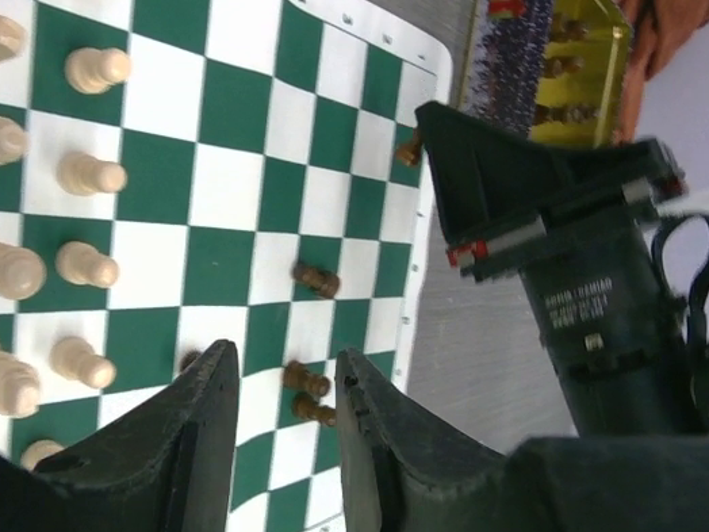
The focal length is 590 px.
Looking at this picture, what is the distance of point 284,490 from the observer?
0.340 m

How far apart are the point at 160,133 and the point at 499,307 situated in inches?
14.76

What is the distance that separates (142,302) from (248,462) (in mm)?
119

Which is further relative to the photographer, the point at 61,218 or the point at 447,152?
the point at 447,152

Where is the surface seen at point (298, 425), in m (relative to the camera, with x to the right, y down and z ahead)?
(-0.034, 0.094, 0.341)

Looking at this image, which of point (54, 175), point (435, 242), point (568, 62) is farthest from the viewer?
point (568, 62)

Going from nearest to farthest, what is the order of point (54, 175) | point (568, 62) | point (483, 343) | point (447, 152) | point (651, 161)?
point (54, 175), point (651, 161), point (447, 152), point (568, 62), point (483, 343)

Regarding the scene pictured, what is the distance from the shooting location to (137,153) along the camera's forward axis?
23.3cm

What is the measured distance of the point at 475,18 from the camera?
42.1 centimetres

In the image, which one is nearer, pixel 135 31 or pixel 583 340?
pixel 135 31

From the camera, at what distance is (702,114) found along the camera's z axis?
0.722 metres

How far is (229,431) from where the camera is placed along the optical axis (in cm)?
12.7

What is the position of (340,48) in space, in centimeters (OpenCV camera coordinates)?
(-0.8, -11.8, 31.9)

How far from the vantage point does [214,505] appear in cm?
10.2

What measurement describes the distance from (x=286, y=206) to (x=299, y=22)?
0.301ft

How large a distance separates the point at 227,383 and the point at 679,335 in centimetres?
21.4

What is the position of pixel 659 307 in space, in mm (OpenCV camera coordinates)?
(129, 18, 261)

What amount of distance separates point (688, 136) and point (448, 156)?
0.551m

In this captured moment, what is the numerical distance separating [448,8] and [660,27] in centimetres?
36.6

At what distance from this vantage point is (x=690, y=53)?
28.91 inches

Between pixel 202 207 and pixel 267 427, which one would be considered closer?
pixel 202 207

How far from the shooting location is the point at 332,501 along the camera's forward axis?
0.380 meters

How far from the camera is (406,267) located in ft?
1.327
